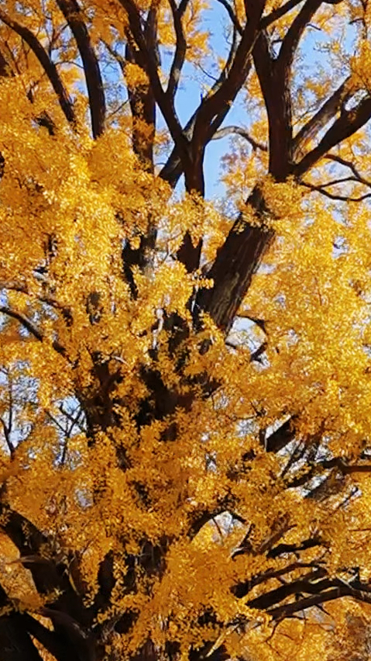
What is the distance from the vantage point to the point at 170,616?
10798 mm

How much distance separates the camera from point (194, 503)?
34.7 feet

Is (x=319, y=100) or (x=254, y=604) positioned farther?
(x=319, y=100)

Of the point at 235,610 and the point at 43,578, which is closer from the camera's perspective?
the point at 235,610

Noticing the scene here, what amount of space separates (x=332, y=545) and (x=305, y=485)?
154 centimetres

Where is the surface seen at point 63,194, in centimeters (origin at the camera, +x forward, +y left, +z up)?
(994, 119, 133)

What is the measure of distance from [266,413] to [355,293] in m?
1.54

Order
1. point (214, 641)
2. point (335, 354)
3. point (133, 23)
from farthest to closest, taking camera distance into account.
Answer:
point (133, 23) → point (214, 641) → point (335, 354)

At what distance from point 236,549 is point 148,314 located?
2.82 metres

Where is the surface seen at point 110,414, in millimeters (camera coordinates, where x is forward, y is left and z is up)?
(12335, 904, -1009)

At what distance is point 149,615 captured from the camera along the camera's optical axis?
34.2ft

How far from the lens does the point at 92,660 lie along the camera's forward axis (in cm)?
1259

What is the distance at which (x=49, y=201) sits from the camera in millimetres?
10112

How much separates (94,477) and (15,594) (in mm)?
4987

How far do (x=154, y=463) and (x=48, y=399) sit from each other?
133 cm

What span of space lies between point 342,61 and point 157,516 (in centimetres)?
767

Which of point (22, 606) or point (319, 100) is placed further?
point (319, 100)

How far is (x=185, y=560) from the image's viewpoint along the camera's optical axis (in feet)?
33.2

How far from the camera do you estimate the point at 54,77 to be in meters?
14.7

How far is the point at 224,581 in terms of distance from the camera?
33.2 feet

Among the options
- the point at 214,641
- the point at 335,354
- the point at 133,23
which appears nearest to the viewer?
the point at 335,354

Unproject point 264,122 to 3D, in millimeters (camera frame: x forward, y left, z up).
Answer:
(18091, -1412, 3719)

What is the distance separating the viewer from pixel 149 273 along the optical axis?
13867mm
